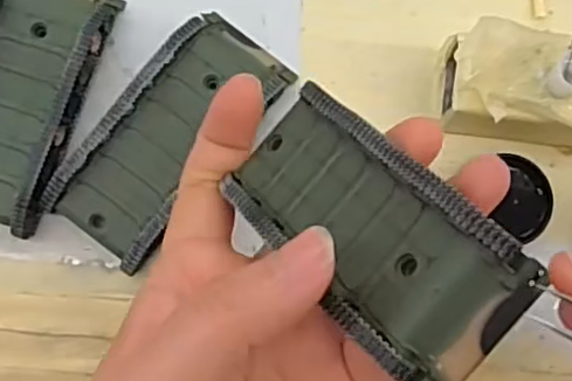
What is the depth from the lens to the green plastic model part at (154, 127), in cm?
27.0
